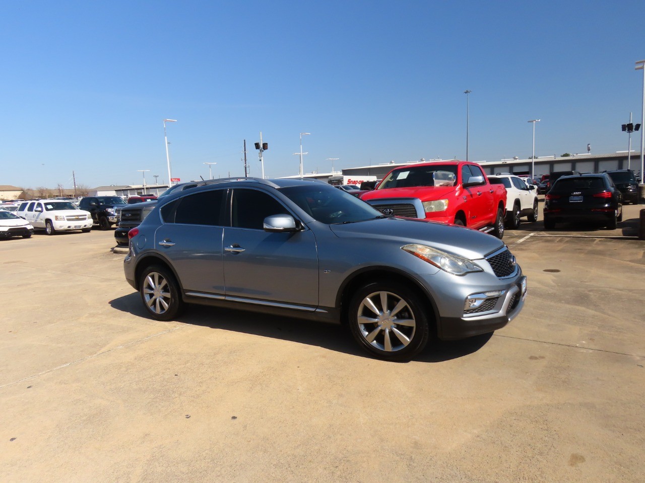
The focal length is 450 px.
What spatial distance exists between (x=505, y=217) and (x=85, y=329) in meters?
12.4

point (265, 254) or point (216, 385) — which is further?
point (265, 254)

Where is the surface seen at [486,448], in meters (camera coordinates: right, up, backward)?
(1.02, -1.29, -2.79)

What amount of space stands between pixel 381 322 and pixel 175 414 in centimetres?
186

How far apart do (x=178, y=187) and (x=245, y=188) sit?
27.7 ft

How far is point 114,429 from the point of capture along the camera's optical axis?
3.20 m

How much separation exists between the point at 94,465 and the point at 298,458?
4.18 ft

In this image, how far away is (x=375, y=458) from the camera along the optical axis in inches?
108

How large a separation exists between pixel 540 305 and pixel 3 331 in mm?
6779

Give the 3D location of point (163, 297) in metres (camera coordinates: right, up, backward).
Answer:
(-2.02, -0.71, -5.68)

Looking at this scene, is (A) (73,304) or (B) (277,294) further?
(A) (73,304)

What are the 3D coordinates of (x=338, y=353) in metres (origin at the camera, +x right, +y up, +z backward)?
(0.16, -1.10, -4.36)

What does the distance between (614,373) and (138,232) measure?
17.9ft

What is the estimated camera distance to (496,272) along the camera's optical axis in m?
4.00

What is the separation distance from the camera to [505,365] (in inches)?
156

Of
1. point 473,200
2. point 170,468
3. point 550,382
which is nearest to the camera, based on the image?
point 170,468

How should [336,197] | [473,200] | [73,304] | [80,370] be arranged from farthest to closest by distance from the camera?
[473,200] > [73,304] > [336,197] > [80,370]

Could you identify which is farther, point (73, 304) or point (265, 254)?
point (73, 304)

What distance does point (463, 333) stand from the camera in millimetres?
3801

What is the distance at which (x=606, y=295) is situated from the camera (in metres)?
5.98

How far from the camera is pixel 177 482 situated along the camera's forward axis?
2.61m

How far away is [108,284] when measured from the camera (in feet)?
27.3

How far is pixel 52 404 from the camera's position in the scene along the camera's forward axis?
142 inches
